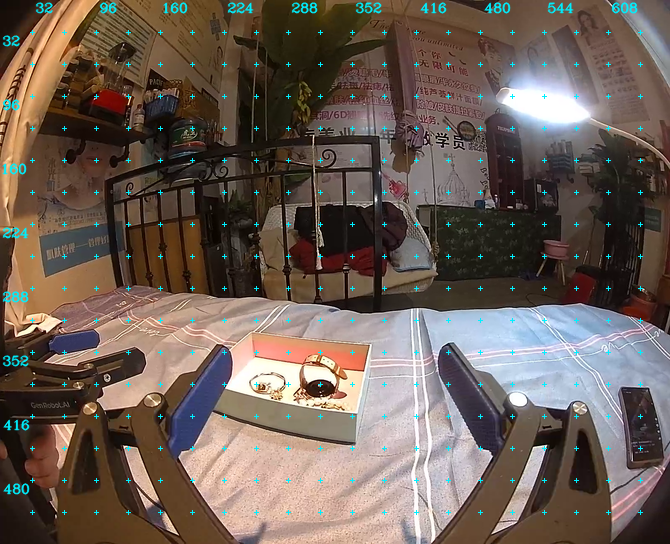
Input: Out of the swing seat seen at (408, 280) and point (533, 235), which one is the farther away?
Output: point (533, 235)
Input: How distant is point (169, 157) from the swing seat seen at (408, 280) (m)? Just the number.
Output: 1.64
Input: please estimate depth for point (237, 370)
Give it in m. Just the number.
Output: 0.36
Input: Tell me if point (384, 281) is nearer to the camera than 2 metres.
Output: yes
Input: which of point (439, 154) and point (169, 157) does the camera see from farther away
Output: point (439, 154)
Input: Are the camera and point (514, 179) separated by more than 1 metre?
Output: yes
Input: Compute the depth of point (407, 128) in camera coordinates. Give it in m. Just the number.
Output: 2.12
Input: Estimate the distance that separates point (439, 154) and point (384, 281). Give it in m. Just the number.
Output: 1.90
